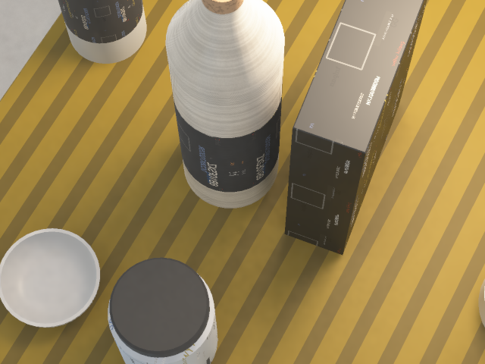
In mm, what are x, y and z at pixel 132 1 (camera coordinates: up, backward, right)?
(163, -1027, -99)

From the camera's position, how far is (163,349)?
2.856 ft

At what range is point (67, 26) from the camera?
106.0 cm

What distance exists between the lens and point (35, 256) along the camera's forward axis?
101.4cm

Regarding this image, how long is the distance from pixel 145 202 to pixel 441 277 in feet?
0.90

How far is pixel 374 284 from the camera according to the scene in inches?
39.67

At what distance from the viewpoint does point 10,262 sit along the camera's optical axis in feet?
3.28

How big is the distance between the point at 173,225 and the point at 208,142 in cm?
14.8

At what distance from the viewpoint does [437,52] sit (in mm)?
1095

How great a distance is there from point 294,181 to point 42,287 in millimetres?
259

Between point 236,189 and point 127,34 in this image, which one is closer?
point 236,189

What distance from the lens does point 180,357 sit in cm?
88.7

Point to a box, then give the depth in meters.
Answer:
(348, 117), 0.818 meters

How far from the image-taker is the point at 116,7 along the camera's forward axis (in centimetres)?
101.0

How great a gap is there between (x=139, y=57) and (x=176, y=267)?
27.9cm

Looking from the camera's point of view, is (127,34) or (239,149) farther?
(127,34)

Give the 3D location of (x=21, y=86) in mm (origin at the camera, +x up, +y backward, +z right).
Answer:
(91, -1086, -211)

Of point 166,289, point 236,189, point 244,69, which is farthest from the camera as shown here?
point 236,189
